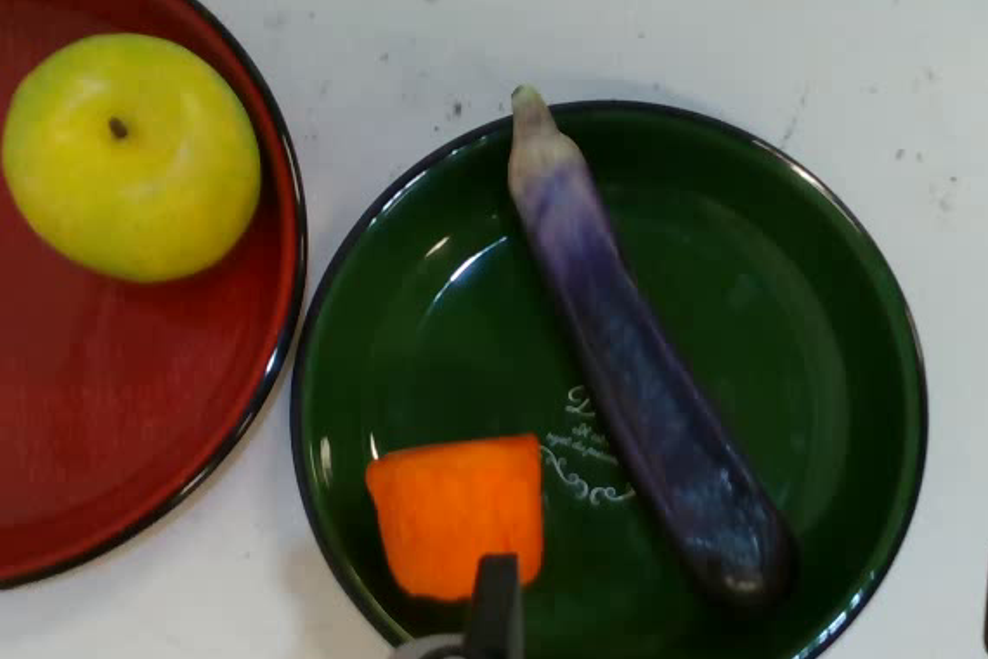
The actual length of the purple eggplant is close to 18.7 cm.
The breadth of the purple eggplant is about 3.2 cm.
In this image, the depth of the yellow-green rounded fruit is roughly 34.8 cm.
The green plate at [434, 342] has a depth from the camera of 40.7 cm.
The orange carrot chunk has a width of 5.4 cm.
